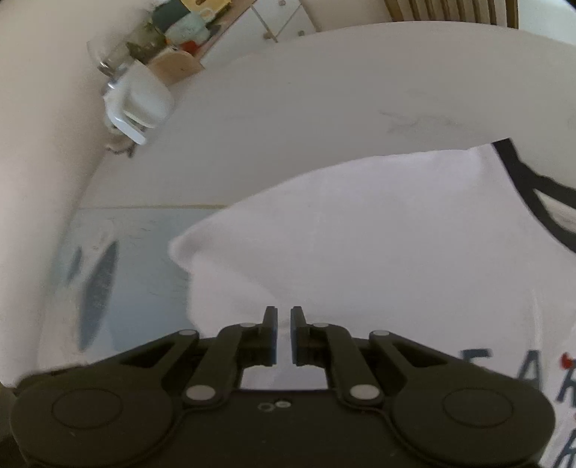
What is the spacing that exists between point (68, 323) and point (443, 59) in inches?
26.55

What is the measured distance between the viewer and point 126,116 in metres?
0.382

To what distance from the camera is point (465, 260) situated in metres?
0.150

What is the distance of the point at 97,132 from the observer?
0.554 meters

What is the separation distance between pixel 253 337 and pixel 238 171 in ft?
0.721

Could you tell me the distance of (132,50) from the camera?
53.0cm

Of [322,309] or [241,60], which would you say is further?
[241,60]

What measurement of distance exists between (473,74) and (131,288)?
446 millimetres

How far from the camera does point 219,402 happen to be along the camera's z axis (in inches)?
2.04

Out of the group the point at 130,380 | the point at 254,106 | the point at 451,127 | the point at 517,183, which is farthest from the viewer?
the point at 254,106

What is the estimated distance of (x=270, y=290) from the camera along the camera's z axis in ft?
0.557

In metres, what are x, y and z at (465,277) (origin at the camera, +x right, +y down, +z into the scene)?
(0.110, 0.025, 0.147)

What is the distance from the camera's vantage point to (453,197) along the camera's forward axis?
0.546ft

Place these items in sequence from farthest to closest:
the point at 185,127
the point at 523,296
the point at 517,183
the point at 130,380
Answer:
the point at 185,127 → the point at 517,183 → the point at 523,296 → the point at 130,380

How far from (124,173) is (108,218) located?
91 mm

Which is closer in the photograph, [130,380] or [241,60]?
[130,380]

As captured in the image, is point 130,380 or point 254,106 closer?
point 130,380

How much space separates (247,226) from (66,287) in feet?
1.584

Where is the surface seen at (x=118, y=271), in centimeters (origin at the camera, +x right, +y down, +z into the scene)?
(-23.0, 4.8, 32.4)

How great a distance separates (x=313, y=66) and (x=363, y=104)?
0.374 ft

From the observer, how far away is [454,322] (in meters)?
0.140

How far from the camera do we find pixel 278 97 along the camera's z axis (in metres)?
0.306

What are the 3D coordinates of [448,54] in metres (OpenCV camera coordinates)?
(0.173, -0.199, 0.218)
